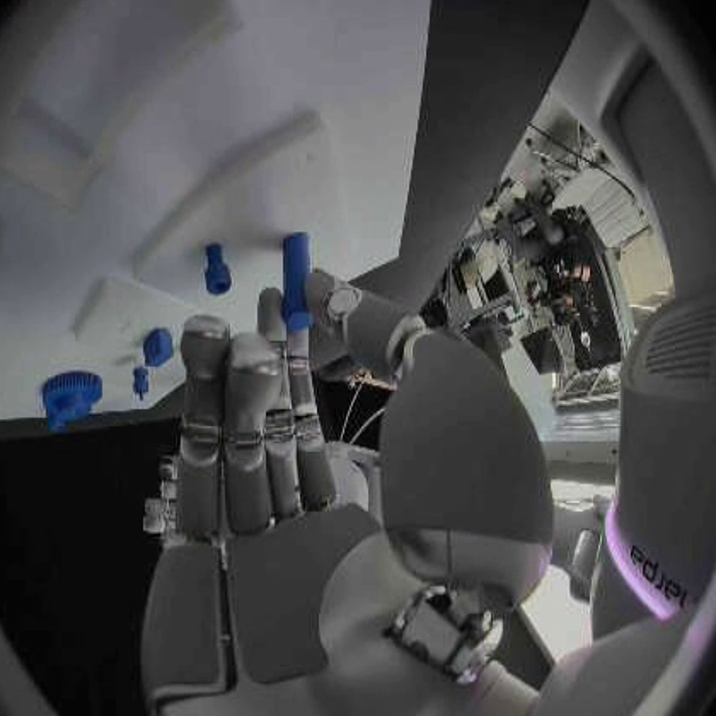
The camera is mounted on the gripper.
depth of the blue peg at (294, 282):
11.7 cm
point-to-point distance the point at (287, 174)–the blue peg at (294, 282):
4.5 cm
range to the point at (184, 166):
6.1 cm
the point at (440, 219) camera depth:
20.1 cm
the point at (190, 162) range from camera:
6.1 cm
